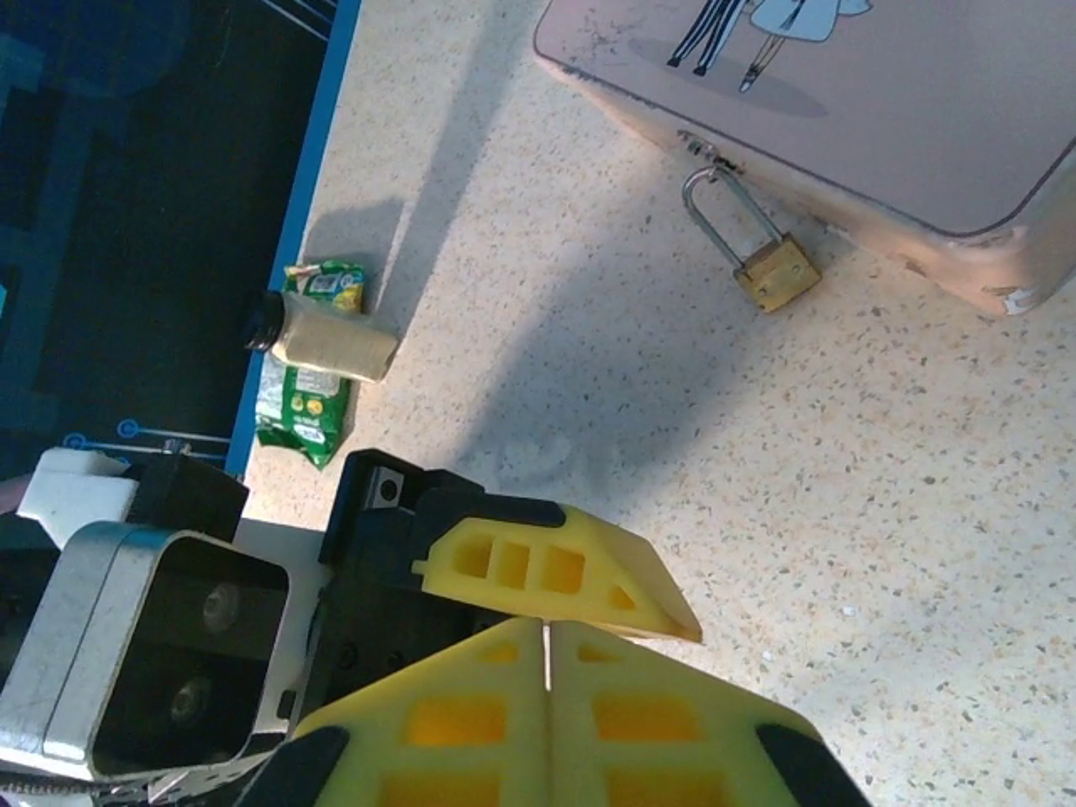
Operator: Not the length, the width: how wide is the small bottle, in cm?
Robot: 4.8
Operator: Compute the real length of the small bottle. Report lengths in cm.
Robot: 10.5
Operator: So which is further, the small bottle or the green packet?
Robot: green packet
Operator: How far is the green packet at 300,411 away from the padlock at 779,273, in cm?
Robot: 39.6
